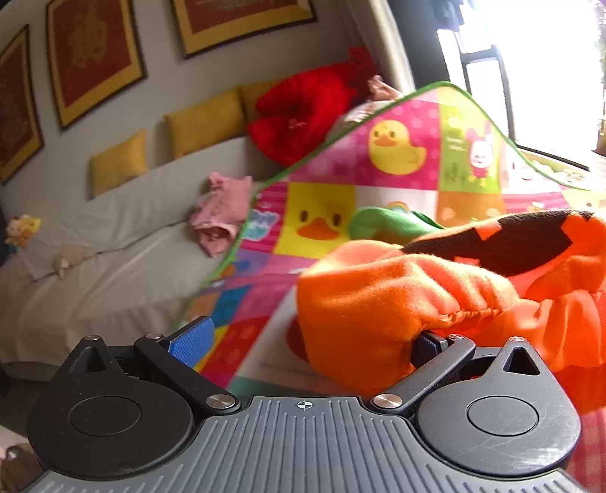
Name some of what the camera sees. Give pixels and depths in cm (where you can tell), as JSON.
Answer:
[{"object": "orange fleece garment", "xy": [378, 296]}, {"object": "grey sofa", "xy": [113, 265], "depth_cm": 95.5}, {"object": "colourful cartoon play mat", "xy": [322, 220], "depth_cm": 69.9}, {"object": "red garment", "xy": [303, 110], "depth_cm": 97.1}, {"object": "pink garment", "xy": [224, 212], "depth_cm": 89.7}]

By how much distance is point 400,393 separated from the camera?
64mm

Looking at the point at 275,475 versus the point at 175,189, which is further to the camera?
the point at 175,189

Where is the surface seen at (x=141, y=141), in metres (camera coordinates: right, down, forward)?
(-0.866, -0.582, 1.248)

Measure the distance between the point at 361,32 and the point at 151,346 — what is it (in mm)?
1213

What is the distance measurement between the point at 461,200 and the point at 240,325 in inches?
21.28

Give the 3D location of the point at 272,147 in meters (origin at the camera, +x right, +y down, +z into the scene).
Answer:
(-0.120, -0.404, 1.052)

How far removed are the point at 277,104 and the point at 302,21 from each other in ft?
1.816

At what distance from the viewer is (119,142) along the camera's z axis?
4.114 ft

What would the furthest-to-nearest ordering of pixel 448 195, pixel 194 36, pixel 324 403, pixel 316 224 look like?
pixel 194 36 > pixel 316 224 > pixel 448 195 > pixel 324 403

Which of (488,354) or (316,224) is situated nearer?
(488,354)

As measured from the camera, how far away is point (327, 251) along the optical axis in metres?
0.660

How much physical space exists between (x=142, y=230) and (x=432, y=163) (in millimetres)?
1247

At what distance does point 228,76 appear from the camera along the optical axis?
46.47 inches

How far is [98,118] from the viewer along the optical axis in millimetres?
1177

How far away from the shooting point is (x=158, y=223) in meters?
1.199

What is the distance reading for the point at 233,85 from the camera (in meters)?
1.201

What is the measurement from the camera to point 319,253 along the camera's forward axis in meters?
0.664
